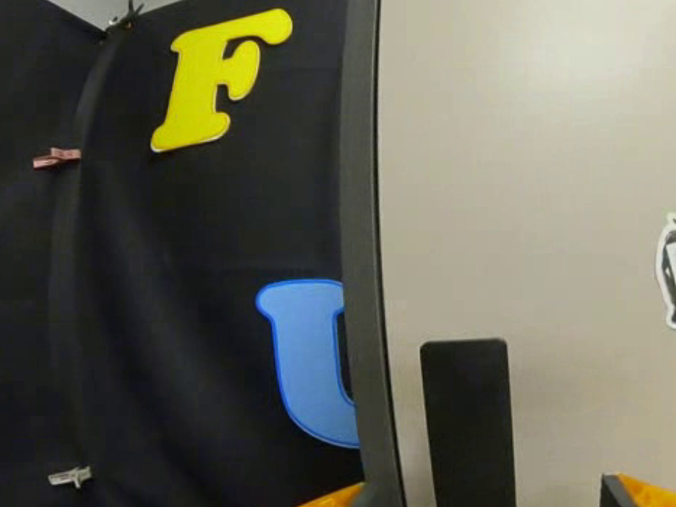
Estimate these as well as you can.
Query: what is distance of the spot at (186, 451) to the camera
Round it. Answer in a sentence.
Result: The spot at (186, 451) has a depth from the camera of 0.75 metres.
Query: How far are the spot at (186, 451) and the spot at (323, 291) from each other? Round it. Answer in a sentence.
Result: Measured in 3D, the distance from the spot at (186, 451) to the spot at (323, 291) is 0.42 metres.
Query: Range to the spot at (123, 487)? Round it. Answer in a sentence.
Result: Along the camera's viewing axis, the spot at (123, 487) is 0.76 metres out.
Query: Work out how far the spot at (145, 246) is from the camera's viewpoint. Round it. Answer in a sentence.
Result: Measured from the camera, the spot at (145, 246) is 0.84 metres away.
